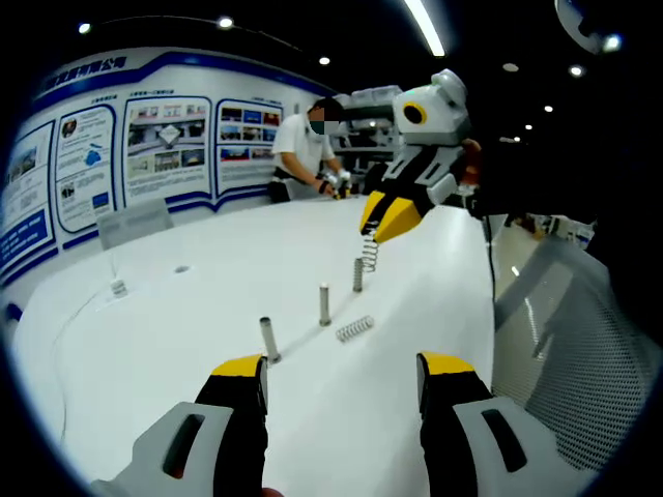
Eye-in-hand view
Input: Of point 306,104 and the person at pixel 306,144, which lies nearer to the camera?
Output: the person at pixel 306,144
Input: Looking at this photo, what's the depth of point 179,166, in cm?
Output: 158 centimeters
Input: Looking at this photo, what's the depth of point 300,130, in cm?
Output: 134 centimeters
